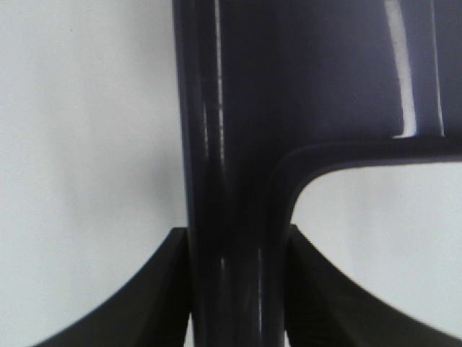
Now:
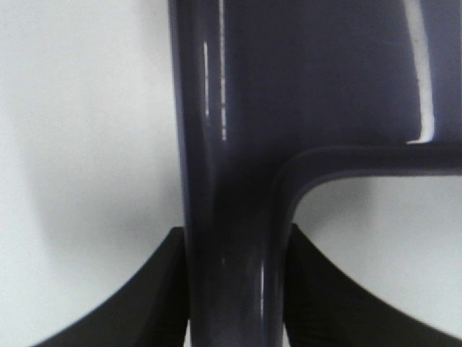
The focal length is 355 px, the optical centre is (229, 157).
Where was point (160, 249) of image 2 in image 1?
on the gripper
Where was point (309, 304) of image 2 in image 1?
on the gripper
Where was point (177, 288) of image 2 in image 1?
on the gripper
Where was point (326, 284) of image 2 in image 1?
on the gripper
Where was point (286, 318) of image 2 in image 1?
on the gripper
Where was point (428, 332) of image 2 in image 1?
on the gripper
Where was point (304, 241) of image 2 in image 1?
on the gripper
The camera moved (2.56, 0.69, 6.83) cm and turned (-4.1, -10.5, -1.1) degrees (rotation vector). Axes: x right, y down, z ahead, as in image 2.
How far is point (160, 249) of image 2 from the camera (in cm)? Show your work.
Match in image 1: it moves with the camera, so can't triangulate
Depth ≈ 10.0 cm
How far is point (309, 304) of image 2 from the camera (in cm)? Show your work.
Match in image 1: it moves with the camera, so can't triangulate
Depth ≈ 8.7 cm
